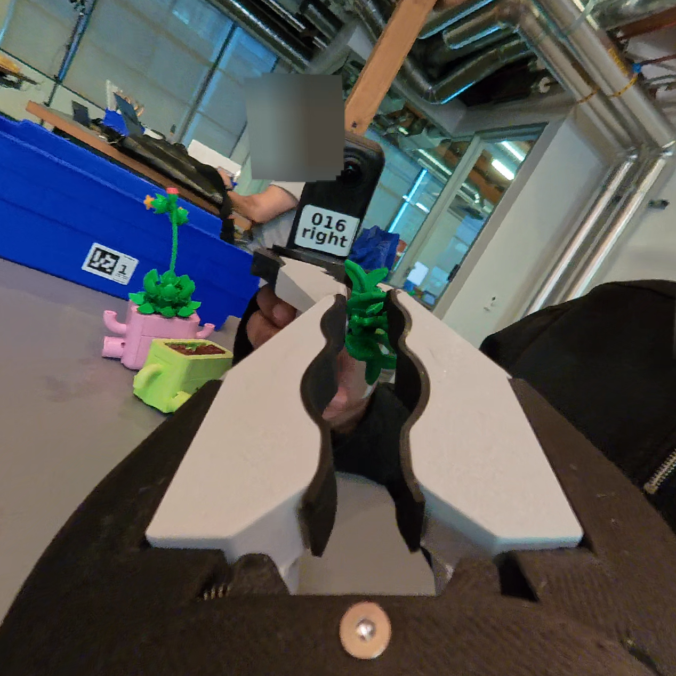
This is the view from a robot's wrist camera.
As for the green plastic toy leaf sprig at column 367, row 327 and the spot at column 618, row 278, the farther away is the spot at column 618, row 278.
From the lime-green toy pot at column 182, row 371 to the spot at column 569, row 507 it is 0.27 m.
In this image, the depth of the lime-green toy pot at column 182, row 371 is roughly 0.30 m.
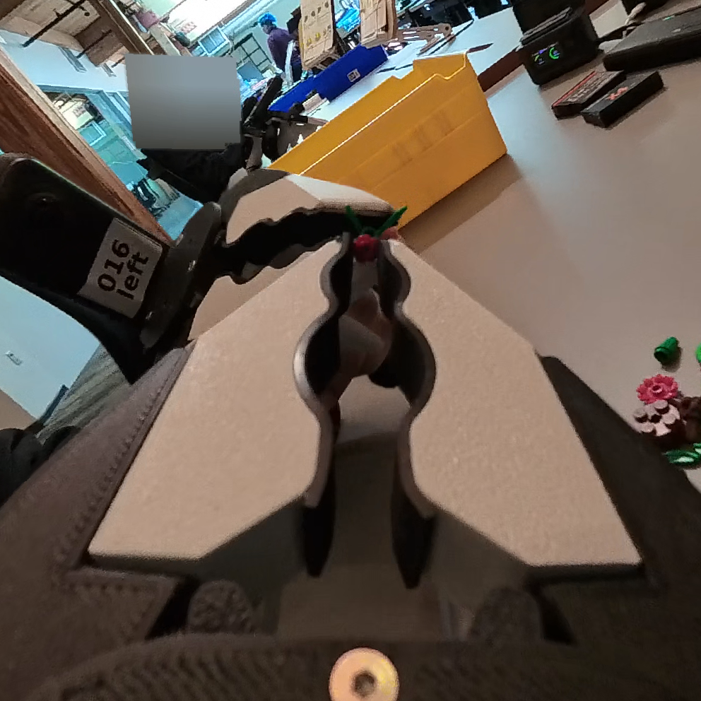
As for the glossy yellow plastic bin at column 402, row 140 and the spot at column 3, row 287, the farther away is the spot at column 3, row 287.
From the spot at column 3, row 287 to the glossy yellow plastic bin at column 402, row 140 it is 5.01 m.
In this image, the depth of the spot at column 413, row 180 is roughly 0.52 m.
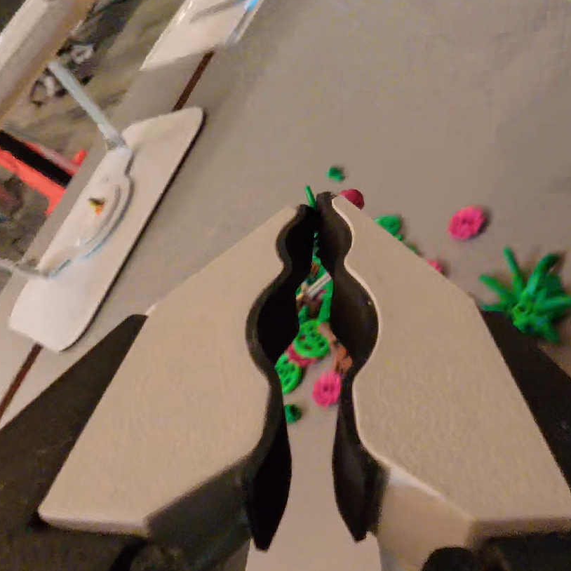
As for the spot at column 548, row 331 and the spot at column 210, row 228, the farther away is the spot at column 210, row 228.
From the spot at column 395, row 564 to the spot at column 162, row 454 it is 0.14 m.
In this image, the depth of the spot at column 132, row 240 is roughly 0.43 m.
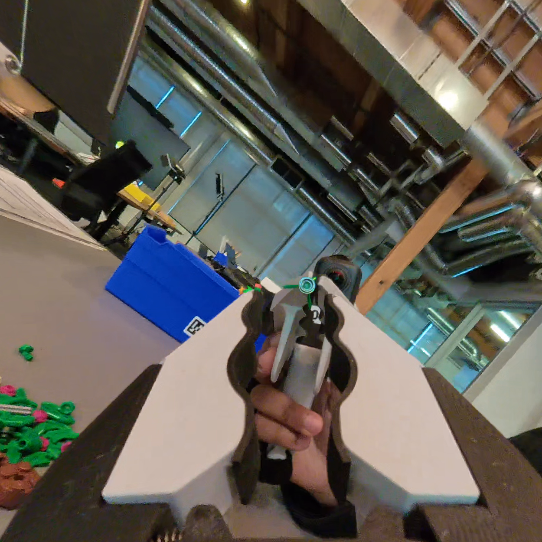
As for the spot at column 330, row 498 and the blue bin at column 162, row 286, the farther away is the blue bin at column 162, row 286.
From the spot at column 13, row 343 to the blue bin at column 162, row 286 it is 0.25 m.
In this image, the depth of the spot at column 13, row 343 is roughly 0.24 m.
